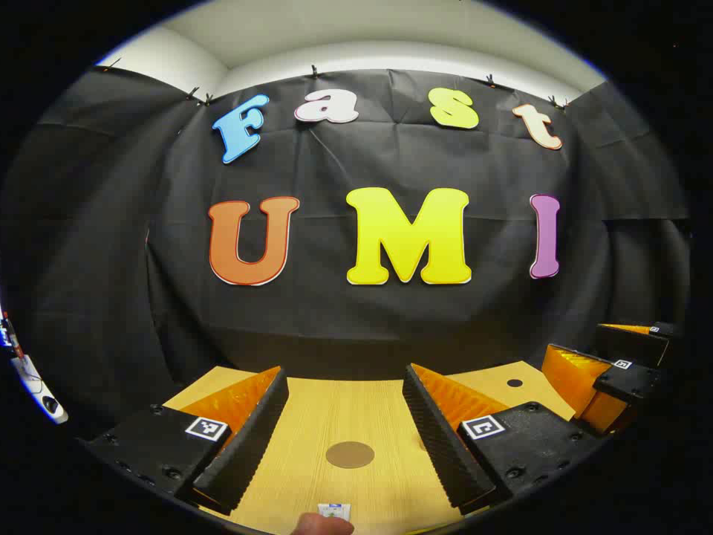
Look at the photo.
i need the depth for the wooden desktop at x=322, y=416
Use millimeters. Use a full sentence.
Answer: The wooden desktop at x=322, y=416 appears at a camera distance of 427 mm.
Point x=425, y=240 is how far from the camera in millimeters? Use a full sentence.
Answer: The estimated depth of point x=425, y=240 from the camera is 622 mm.
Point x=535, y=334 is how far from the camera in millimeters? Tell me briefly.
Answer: The depth of point x=535, y=334 is 614 mm.
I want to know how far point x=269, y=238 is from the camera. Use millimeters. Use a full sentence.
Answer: The distance between the camera and point x=269, y=238 comes out to 646 mm.
